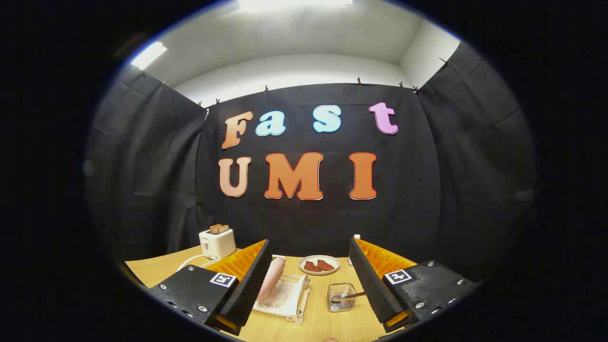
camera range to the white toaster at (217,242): 22 inches
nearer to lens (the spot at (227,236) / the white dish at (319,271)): the white dish at (319,271)
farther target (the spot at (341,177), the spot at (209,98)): the spot at (209,98)
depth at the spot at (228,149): 38 inches
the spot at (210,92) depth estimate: 45 inches
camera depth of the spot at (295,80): 40 inches
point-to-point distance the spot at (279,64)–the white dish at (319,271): 71 inches
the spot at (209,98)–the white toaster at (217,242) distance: 58 inches
